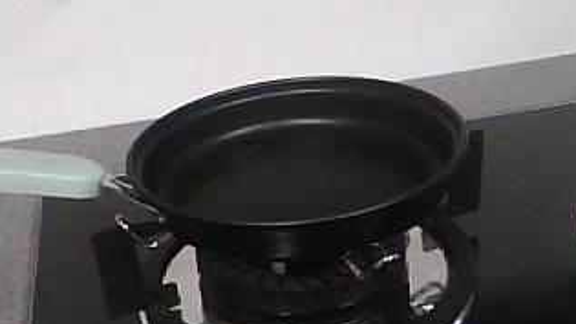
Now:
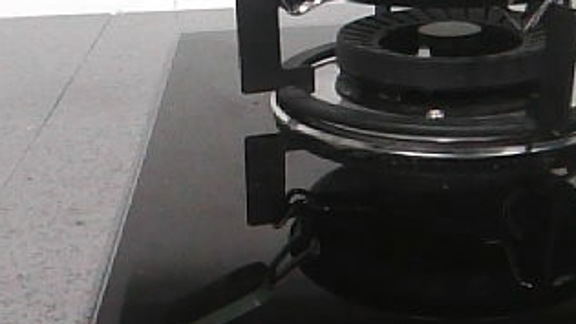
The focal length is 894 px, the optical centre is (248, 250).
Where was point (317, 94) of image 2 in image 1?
[182, 307]
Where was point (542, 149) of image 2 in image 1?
out of view
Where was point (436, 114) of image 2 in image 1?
out of view
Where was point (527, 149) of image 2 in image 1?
out of view
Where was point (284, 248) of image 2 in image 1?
out of view
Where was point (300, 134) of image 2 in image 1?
out of view
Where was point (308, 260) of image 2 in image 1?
out of view
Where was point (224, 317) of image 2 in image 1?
out of view
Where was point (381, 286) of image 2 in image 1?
out of view
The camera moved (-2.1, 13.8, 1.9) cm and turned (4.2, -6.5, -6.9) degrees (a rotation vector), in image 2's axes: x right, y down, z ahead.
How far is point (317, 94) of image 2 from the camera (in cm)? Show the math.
In image 1: (182, 307)
Lens distortion: small
Without the rotation = (182, 307) rotated by (-4.2, 6.5, 6.9) degrees = (273, 371)
Disparity in y = 371 - 94 = 277 px
Pixels from centre = 371 - 250 = 121 px
Depth = (focal length * move down - pixels from centre * move ahead) / disparity = (894 * 13.8 - 121 * 1.9) / 277 = (12337.2 - 229.9) / 277 = 12107.3 / 277 = 43.7 cm
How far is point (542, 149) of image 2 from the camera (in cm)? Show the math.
In image 1: out of view, so can't triangulate
Estimated depth: about 37.6 cm
